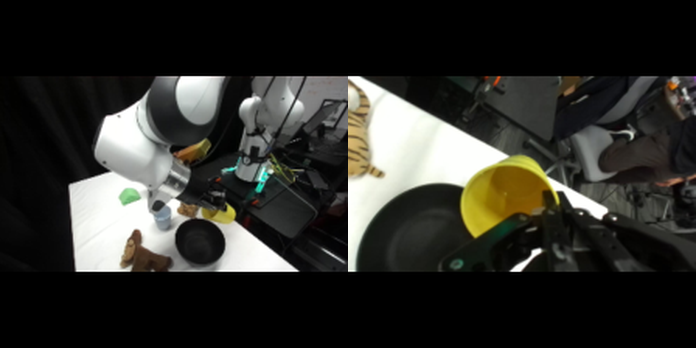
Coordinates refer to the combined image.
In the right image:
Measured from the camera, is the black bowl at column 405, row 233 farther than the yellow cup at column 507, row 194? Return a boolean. True
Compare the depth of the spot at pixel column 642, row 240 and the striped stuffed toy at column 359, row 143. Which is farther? The striped stuffed toy at column 359, row 143.
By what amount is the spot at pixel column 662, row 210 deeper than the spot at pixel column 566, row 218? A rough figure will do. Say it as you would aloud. Two hundred ninety-four centimetres.
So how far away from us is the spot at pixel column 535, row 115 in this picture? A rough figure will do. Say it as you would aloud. Fifty centimetres.
